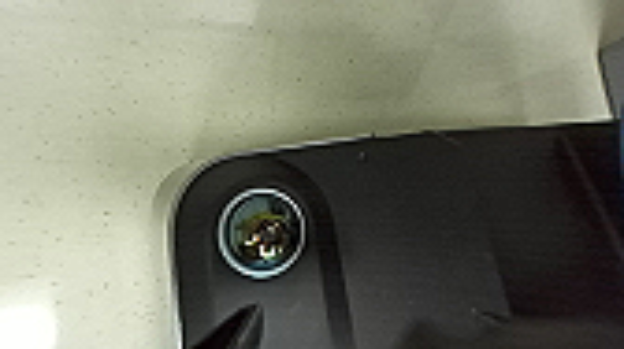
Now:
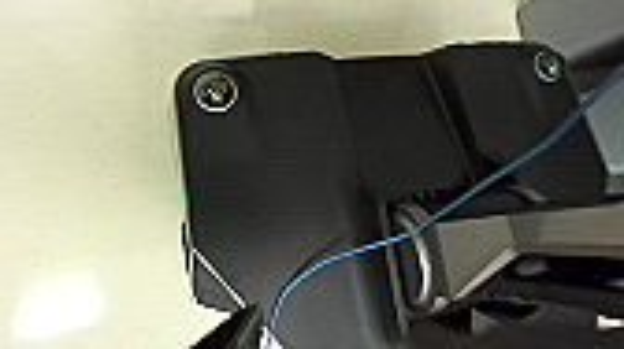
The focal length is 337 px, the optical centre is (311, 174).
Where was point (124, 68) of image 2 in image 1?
[84, 108]
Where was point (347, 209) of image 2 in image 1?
out of view
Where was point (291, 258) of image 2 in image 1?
out of view
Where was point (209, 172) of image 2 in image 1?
out of view
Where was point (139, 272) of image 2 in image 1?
out of view
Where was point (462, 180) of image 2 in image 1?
out of view
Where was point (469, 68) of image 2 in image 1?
out of view
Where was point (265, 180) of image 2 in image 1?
out of view
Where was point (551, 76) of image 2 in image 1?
out of view
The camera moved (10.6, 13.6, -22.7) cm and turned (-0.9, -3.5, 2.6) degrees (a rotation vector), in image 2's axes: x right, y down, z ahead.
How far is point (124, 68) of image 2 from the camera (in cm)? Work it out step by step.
In image 1: (84, 108)
Lens distortion: small
Without the rotation = (84, 108) rotated by (0.9, 3.5, -2.6) degrees = (109, 115)
Parallax in y = 115 - 68 = 47 px
Pixels from centre = 115 - 174 = -59 px
Depth = (focal length · move down - pixels from centre · move ahead) / parallax = (337 · 13.6 - (-59) · (-22.7)) / 47 = (4583.2 - 1339.3) / 47 = 3243.9 / 47 = 69.0 cm
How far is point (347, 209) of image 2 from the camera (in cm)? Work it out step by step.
In image 1: out of view, so can't triangulate
Depth by eye ≈ 42.6 cm
